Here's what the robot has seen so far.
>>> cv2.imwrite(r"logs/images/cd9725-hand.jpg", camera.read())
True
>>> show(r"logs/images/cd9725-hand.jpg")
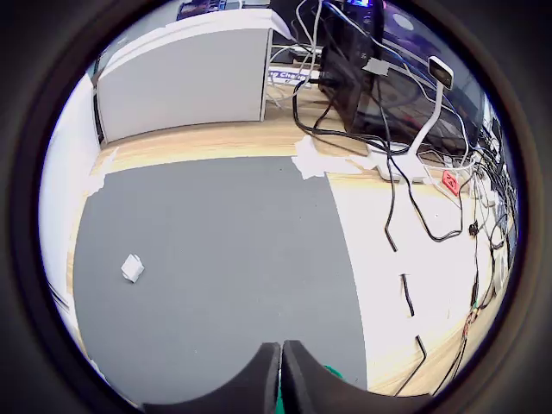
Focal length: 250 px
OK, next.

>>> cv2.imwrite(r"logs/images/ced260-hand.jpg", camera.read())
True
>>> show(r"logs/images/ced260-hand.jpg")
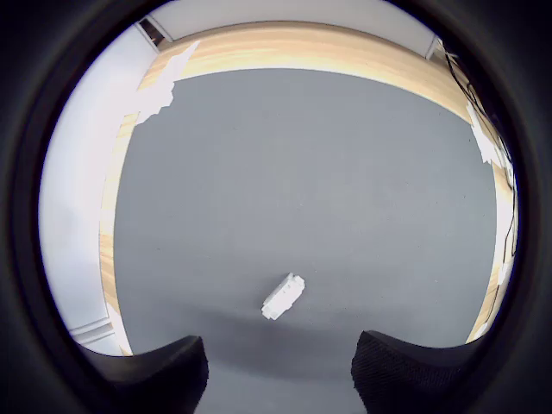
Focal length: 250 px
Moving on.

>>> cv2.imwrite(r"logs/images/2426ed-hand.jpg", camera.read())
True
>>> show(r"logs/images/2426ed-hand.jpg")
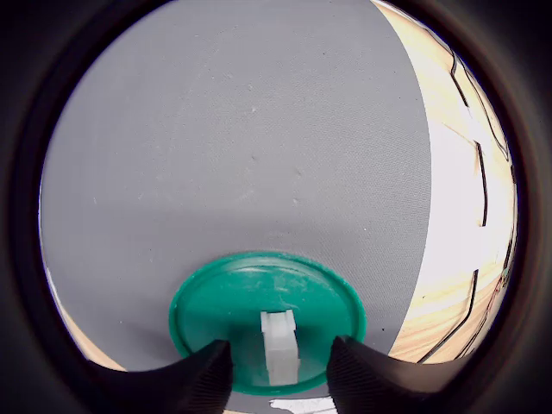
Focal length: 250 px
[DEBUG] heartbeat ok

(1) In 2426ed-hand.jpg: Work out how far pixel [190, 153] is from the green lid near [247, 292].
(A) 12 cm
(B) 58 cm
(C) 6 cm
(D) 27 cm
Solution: C
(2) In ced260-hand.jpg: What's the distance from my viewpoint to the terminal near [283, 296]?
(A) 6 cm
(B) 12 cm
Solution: B
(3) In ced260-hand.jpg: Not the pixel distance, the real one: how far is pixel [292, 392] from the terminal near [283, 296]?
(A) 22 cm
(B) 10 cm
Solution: B
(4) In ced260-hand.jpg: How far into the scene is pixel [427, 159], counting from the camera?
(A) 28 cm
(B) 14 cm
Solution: B
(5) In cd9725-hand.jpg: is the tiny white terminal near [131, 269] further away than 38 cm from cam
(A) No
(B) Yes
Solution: A
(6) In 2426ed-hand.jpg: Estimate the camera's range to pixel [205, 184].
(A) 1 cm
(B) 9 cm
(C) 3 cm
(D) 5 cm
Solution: B
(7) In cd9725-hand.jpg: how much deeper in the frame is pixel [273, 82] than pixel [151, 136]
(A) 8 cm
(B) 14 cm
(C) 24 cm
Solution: B
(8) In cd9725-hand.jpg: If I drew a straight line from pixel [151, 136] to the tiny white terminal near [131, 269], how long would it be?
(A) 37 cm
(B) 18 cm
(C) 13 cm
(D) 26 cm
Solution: D
